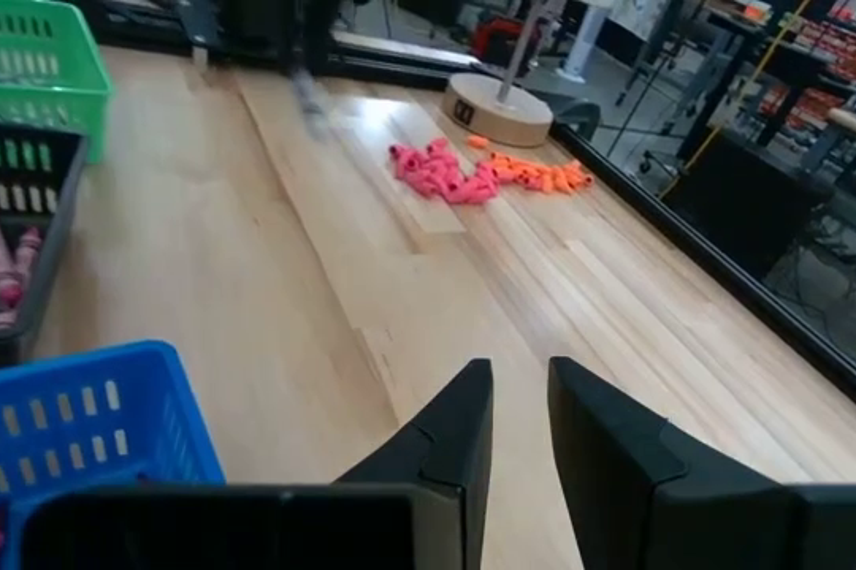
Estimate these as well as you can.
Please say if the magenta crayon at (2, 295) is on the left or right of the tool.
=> left
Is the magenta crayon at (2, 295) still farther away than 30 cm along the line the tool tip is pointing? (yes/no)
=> no
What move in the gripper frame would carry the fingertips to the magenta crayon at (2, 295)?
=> 22.5 cm to the left, 2.8 cm down and 11.9 cm forward
